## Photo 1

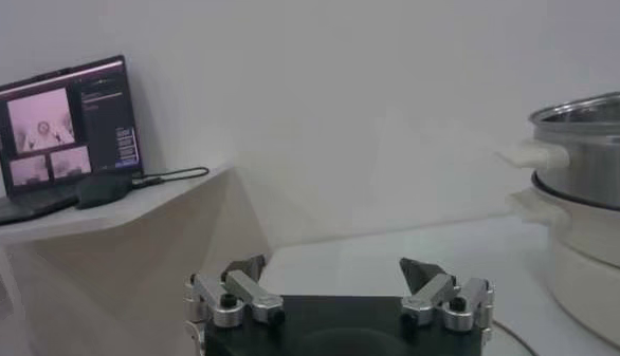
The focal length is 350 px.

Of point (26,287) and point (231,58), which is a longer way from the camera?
Point (26,287)
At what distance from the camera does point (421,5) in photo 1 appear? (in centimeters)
62.2 cm
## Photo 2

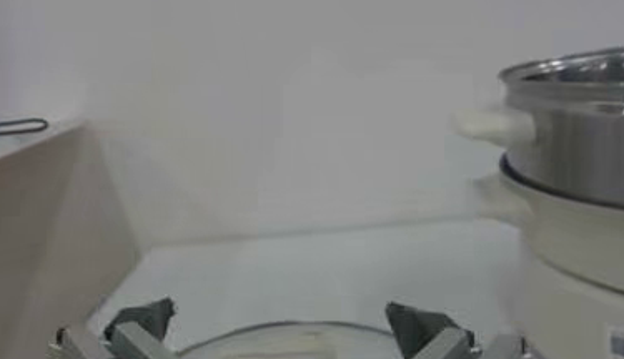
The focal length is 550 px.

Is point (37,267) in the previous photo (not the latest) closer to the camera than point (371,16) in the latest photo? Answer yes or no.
No
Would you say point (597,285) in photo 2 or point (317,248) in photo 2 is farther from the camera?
Point (317,248) in photo 2
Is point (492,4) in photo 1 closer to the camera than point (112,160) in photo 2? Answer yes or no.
Yes
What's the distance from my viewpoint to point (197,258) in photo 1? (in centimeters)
81.7 cm
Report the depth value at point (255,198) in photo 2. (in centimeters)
76.7 cm
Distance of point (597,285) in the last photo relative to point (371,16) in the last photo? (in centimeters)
44.1 cm
